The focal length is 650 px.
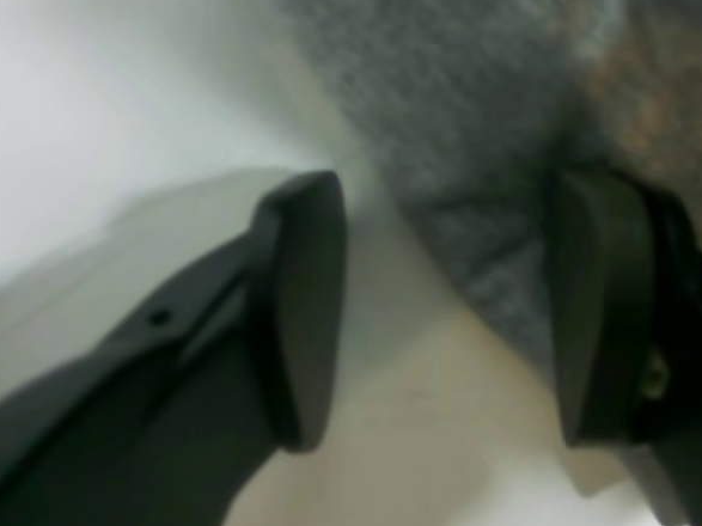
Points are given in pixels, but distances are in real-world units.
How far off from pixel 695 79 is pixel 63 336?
0.389 ft

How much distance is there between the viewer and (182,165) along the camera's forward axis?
117 millimetres

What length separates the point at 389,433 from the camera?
0.425 feet

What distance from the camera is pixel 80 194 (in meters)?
0.117

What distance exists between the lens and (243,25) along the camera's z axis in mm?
114

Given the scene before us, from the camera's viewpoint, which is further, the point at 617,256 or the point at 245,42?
the point at 245,42

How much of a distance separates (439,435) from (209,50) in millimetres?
83

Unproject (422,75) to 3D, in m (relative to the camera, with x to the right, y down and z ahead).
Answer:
(0.012, -0.030, 0.104)

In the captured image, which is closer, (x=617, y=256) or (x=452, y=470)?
(x=617, y=256)

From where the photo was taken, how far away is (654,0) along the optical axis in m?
0.105

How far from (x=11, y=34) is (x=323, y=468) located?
0.093 metres

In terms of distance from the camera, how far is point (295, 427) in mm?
94

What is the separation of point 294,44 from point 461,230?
0.138ft

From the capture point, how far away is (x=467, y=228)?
111mm

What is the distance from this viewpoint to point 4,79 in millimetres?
116

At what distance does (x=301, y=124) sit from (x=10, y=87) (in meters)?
0.047

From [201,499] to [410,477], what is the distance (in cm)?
5.6

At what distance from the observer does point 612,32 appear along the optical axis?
4.17 inches

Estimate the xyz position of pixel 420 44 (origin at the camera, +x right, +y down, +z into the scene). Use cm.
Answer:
(1.1, -3.5, 10.3)

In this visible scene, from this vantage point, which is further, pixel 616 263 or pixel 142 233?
pixel 142 233

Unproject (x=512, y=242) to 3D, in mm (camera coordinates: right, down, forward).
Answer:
(28, -4, 111)
